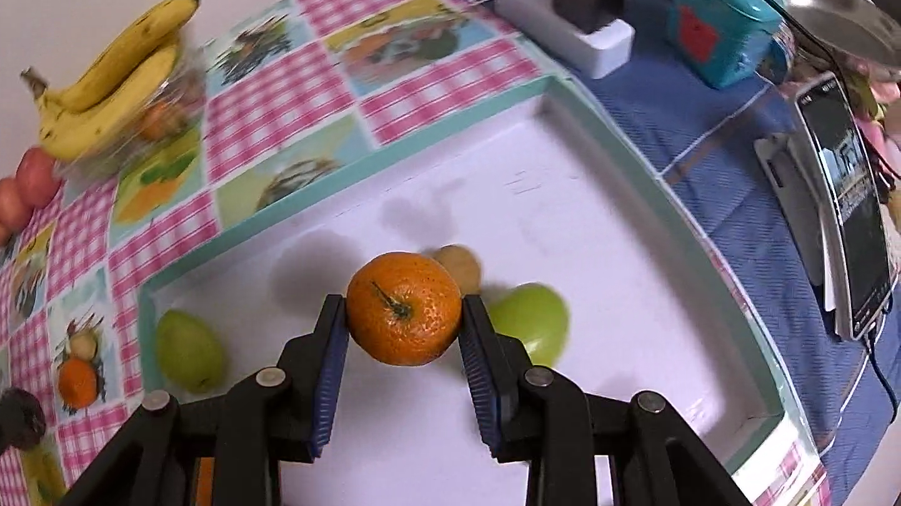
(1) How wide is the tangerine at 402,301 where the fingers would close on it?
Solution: 3.5 centimeters.
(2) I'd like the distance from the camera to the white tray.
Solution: 14.2 centimeters.
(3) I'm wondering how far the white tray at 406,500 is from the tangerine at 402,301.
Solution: 11.7 centimeters.
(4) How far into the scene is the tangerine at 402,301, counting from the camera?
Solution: 10.8 centimeters.
